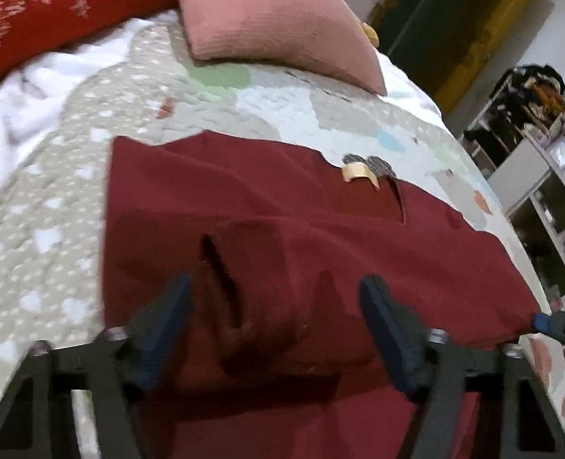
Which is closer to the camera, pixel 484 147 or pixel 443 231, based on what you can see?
pixel 443 231

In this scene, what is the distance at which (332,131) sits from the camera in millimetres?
333

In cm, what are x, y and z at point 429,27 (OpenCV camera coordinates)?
(154.9, -203.8, 219.3)

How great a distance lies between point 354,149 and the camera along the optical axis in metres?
0.328

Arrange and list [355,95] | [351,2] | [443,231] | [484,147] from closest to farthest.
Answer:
[443,231]
[355,95]
[351,2]
[484,147]

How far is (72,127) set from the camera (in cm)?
17.0

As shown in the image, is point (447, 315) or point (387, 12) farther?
point (387, 12)

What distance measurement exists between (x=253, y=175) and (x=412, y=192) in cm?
19.4

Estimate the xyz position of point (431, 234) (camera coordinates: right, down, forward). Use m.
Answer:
(0.142, 0.007, 0.254)

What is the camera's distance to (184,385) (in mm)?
106

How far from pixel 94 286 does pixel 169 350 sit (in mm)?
81

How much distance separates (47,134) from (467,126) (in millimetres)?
2643

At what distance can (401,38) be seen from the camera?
2409mm

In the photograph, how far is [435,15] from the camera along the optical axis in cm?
208.6

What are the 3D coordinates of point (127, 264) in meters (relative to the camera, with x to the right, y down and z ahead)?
(-0.074, 0.018, 0.126)

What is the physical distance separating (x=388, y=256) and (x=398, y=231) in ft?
0.106

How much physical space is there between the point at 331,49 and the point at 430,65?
2665 mm

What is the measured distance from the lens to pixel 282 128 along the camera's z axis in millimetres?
296

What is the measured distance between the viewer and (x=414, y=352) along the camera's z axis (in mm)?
70

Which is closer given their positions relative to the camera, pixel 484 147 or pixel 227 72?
pixel 227 72

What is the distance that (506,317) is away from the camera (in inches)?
8.47

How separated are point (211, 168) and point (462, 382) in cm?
16.6

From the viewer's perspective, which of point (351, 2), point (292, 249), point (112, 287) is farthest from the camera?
point (351, 2)
